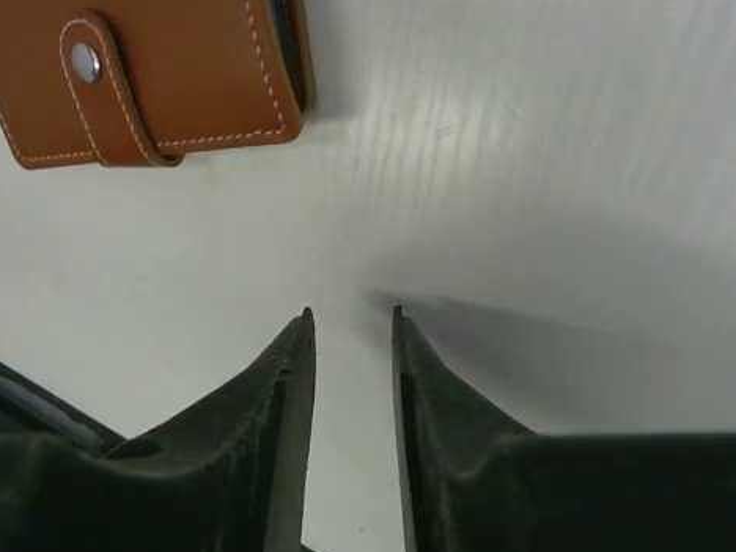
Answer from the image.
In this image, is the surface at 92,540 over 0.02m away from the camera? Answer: yes
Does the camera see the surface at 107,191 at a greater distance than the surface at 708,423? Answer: yes
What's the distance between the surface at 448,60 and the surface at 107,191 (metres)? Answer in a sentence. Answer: Measured point to point, the surface at 448,60 and the surface at 107,191 are 0.121m apart.
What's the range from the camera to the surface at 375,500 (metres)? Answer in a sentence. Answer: The image puts the surface at 375,500 at a depth of 0.193m.
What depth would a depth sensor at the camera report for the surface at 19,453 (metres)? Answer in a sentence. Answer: The camera is separated from the surface at 19,453 by 0.036m.
